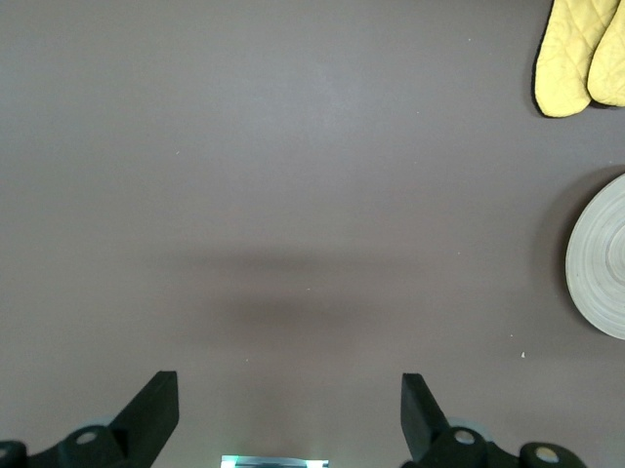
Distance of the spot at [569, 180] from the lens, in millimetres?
about 606 millimetres
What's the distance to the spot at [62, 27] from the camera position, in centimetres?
about 53.8 centimetres
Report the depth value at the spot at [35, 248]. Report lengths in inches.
about 23.6 inches
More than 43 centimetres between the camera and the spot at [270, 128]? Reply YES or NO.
YES
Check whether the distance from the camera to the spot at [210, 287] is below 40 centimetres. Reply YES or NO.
NO
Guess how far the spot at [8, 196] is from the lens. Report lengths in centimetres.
about 58.2 centimetres
